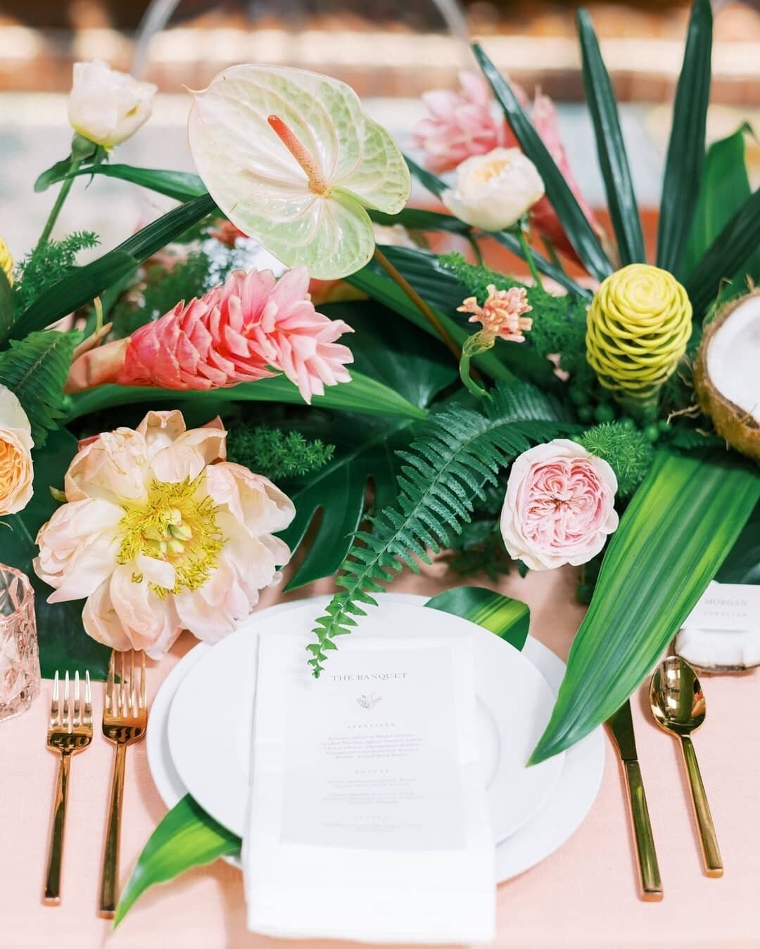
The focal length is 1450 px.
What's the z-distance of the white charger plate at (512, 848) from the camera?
829 millimeters

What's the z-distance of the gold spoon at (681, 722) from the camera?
922 millimeters

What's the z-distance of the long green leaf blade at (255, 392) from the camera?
960 millimeters

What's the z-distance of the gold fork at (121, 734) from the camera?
898 millimeters

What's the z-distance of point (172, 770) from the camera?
862 millimeters

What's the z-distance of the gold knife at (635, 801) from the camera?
875 millimeters

